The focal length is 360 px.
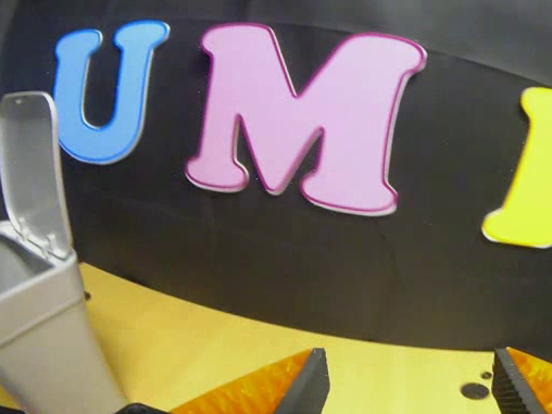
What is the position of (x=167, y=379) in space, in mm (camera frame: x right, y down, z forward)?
(-213, 320, 514)

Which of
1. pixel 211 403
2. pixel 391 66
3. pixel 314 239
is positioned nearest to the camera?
pixel 211 403

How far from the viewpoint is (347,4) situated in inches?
17.77

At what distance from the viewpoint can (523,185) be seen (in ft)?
1.48

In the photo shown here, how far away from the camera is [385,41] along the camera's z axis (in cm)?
44.9

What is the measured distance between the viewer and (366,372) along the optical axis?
1.839ft

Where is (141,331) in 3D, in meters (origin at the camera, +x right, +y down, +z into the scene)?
(-0.296, 0.275, 0.641)

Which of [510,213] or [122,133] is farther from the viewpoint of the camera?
[122,133]

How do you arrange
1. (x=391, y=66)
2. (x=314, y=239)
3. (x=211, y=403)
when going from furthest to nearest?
(x=314, y=239), (x=391, y=66), (x=211, y=403)

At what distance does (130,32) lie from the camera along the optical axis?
560mm

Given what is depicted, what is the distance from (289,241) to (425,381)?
38.3 centimetres

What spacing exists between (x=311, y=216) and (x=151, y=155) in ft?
1.07

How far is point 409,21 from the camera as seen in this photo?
433 mm

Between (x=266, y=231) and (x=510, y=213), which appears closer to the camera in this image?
(x=510, y=213)

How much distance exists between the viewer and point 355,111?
19.45 inches

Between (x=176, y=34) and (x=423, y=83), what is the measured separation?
1.438 ft

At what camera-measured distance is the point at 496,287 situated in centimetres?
52.6

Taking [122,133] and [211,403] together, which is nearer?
[211,403]

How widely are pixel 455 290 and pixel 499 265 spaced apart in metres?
0.10

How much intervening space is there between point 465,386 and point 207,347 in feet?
1.62

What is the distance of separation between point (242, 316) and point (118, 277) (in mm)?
369

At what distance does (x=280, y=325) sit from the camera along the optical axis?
708 millimetres

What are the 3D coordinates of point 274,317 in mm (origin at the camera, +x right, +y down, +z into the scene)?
(-15, 256, 692)
